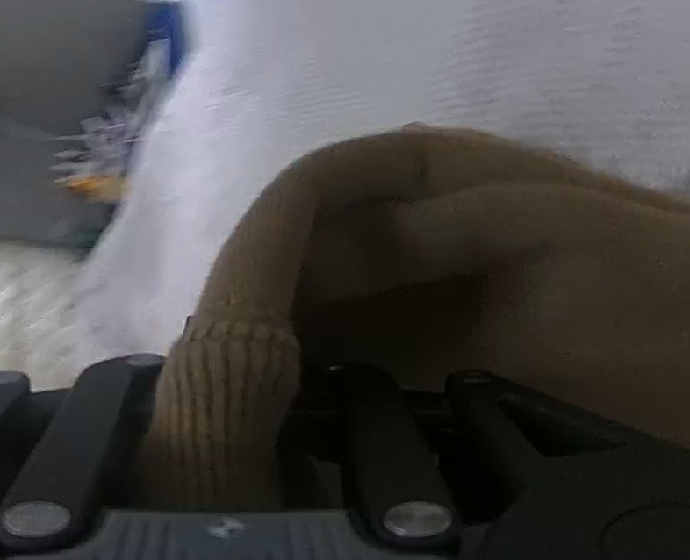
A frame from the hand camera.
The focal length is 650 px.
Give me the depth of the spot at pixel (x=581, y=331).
About 12.2 cm

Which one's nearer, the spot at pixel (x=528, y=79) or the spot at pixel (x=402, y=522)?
The spot at pixel (x=402, y=522)

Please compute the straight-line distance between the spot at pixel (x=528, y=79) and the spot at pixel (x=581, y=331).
About 20.7 cm

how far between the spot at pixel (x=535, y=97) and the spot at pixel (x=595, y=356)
About 20.0 cm

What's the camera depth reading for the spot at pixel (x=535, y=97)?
About 29.1 cm

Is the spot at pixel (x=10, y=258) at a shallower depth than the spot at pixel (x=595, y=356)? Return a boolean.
False

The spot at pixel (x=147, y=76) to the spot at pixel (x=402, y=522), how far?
About 136.5 cm

